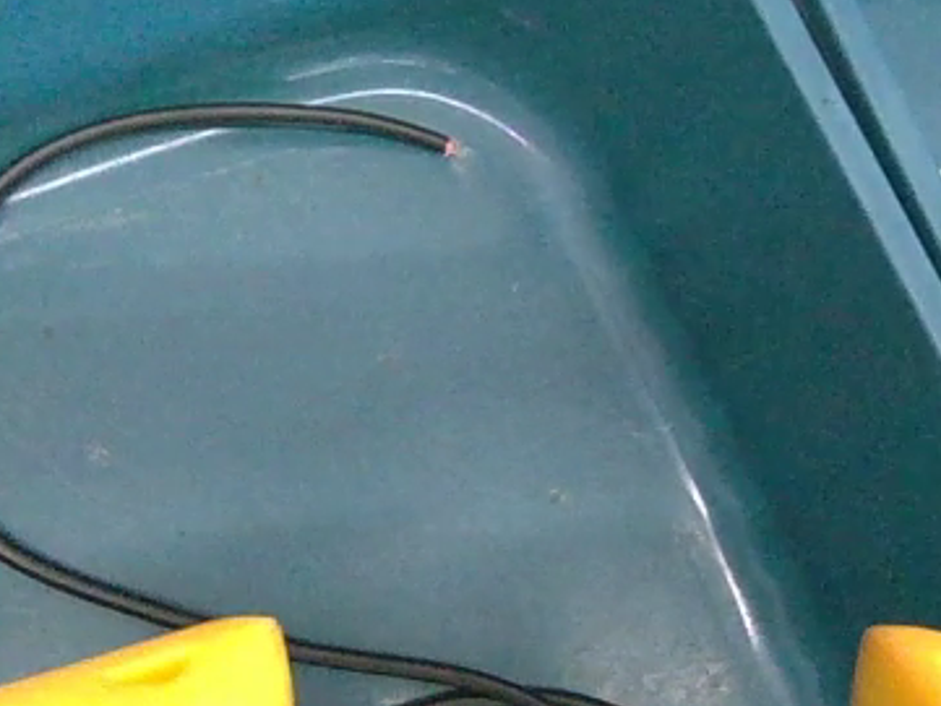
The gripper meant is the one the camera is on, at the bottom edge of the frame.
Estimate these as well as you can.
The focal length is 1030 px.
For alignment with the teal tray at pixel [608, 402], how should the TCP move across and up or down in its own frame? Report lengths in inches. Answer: To line the gripper up with the teal tray at pixel [608, 402] in its own frame, it should move 0.3 in right and 1.0 in down.
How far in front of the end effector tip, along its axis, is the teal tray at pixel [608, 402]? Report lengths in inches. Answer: The approach depth from the fingertips to the teal tray at pixel [608, 402] is about 3.4 in.
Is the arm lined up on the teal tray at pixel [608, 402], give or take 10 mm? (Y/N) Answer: N
